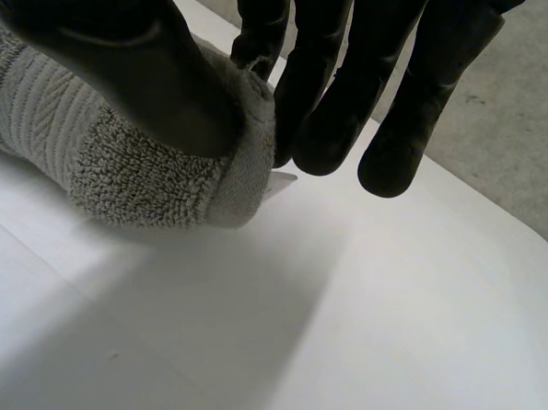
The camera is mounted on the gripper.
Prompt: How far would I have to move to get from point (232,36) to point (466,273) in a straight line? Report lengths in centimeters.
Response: 47.6 centimetres.

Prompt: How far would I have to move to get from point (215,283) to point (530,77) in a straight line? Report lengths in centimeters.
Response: 54.3 centimetres.

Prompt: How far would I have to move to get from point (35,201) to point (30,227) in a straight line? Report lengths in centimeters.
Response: 1.5 centimetres.

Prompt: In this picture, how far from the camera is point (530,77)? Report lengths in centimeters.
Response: 49.6 centimetres.

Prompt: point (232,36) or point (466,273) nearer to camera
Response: Point (466,273).

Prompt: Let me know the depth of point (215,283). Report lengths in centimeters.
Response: 17.8 centimetres.

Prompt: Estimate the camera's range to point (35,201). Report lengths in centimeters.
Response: 16.2 centimetres.

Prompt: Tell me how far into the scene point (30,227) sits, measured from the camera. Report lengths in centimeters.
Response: 15.3 centimetres.

